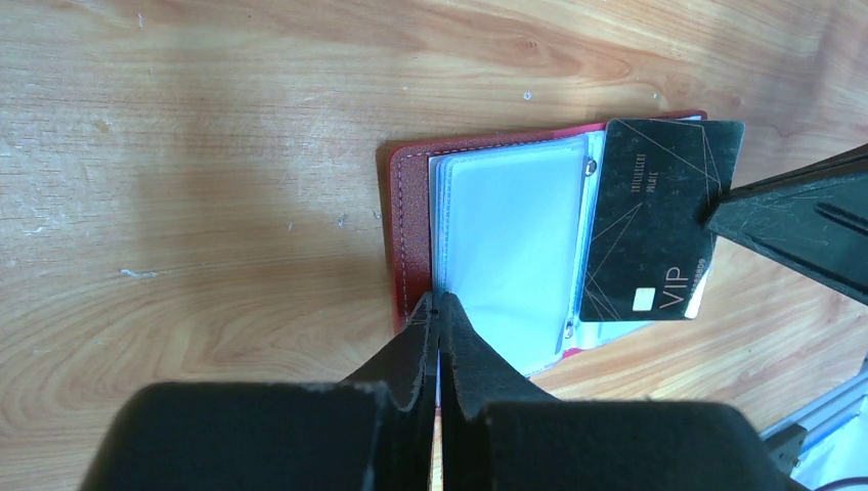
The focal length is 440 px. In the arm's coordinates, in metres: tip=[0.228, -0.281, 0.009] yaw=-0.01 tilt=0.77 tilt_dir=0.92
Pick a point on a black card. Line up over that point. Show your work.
Black card: pixel (667, 168)
Where the gripper would land: (428, 295)
Error right in the picture ≈ 0.092 m
Error up in the picture ≈ 0.043 m
Picture right, in the arm's axes = (cos(yaw), sin(yaw)) = (cos(-0.01), sin(-0.01)) = (1.000, -0.010)
Picture up, in the arm's axes = (-sin(yaw), cos(yaw)) = (0.010, 1.000)
Move = error right × picture right + error up × picture up = 0.092 × (1.000, -0.010) + 0.043 × (0.010, 1.000) = (0.092, 0.042) m
Target = tip + move = (0.228, -0.281) + (0.092, 0.042) = (0.320, -0.239) m
Distance to move = √(0.092² + 0.042²) = 0.101 m
Lined up before the move (within 0.02 m)? 0.101 ≥ 0.02, so no
